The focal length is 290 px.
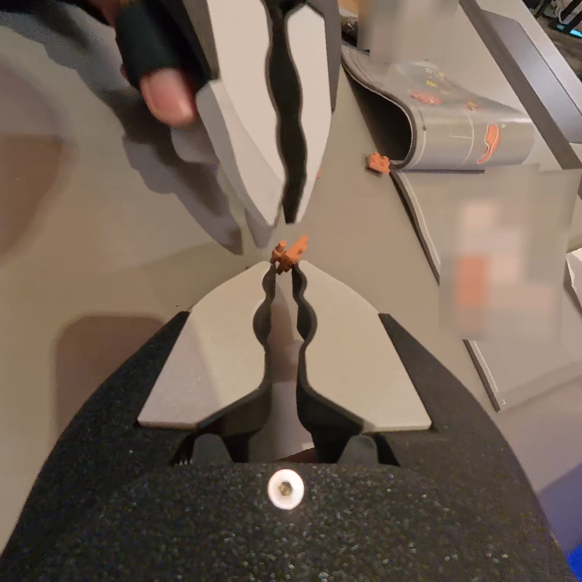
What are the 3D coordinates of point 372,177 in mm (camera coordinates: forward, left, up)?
(234, -64, 91)

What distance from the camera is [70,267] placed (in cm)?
14.2

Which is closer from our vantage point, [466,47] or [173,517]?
[173,517]

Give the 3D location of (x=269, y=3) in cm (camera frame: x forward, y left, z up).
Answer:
(12.6, 1.0, 12.6)

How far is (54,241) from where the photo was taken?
0.470 feet

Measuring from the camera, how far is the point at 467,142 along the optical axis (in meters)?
0.231

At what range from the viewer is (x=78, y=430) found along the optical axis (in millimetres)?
61

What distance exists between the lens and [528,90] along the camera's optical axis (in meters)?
0.390

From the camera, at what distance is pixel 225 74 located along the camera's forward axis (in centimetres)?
9.9

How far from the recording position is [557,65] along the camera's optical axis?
17.88 inches

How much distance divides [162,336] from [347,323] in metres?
0.055

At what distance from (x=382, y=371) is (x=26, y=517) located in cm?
7.6

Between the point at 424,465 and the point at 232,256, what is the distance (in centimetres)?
14.0

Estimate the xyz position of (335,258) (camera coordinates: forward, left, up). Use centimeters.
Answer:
(19.5, -2.9, 2.2)

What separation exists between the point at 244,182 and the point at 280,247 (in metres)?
0.032

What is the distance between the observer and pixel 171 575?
0.134 feet

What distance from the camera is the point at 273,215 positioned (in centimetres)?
12.7

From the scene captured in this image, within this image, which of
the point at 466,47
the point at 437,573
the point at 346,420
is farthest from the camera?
the point at 466,47

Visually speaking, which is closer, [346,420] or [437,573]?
[437,573]

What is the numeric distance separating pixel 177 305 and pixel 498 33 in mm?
594

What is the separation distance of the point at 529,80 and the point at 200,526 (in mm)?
588

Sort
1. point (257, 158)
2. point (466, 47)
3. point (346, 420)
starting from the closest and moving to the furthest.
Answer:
point (346, 420)
point (257, 158)
point (466, 47)
